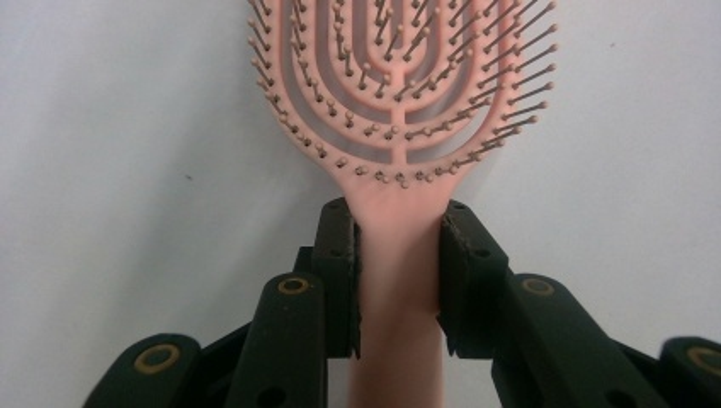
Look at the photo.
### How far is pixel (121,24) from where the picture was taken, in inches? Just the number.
4.2

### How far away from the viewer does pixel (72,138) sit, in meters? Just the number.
0.108

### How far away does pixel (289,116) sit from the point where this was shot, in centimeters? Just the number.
7.9

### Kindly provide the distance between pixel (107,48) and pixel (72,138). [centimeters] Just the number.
2.8

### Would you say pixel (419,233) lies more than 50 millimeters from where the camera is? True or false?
true

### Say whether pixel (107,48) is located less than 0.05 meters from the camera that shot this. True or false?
false

